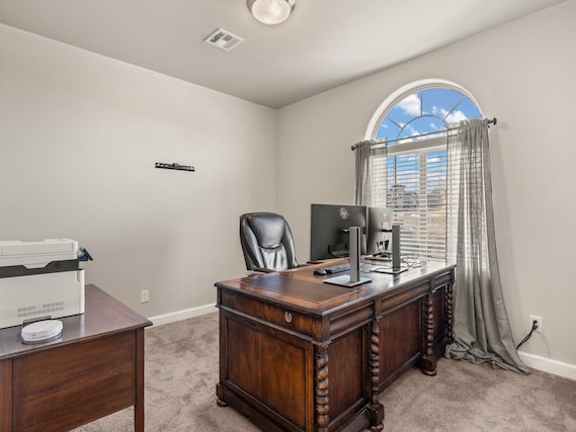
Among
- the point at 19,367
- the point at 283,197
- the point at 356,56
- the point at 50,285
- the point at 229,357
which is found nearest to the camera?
the point at 19,367

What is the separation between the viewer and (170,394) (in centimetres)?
208

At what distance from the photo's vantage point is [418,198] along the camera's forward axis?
3074 mm

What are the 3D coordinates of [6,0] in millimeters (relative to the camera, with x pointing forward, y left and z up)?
(2198, 1923, 1474)

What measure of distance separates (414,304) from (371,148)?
1703 millimetres

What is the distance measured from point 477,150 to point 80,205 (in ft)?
11.2

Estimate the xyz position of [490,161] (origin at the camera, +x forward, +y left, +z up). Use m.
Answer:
(2.55, -1.63, 0.44)

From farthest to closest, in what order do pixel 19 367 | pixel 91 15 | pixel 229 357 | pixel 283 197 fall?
pixel 283 197 > pixel 91 15 > pixel 229 357 > pixel 19 367

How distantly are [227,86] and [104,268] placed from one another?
2.32 meters

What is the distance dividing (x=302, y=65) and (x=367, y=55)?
0.63 m

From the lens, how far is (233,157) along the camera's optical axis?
13.1 feet

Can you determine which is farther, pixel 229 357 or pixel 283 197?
pixel 283 197

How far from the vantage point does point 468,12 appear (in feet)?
7.60

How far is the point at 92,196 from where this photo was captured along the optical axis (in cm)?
291

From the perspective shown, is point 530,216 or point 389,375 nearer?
point 389,375

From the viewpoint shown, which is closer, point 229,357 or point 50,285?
point 50,285

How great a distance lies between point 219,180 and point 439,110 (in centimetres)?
249

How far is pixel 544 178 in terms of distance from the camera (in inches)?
91.7

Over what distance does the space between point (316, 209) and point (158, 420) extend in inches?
59.1

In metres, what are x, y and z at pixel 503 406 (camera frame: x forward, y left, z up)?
(1.91, -1.30, -1.15)

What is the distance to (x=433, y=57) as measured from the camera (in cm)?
290

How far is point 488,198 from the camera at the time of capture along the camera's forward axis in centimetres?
249

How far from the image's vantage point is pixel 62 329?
1.26m
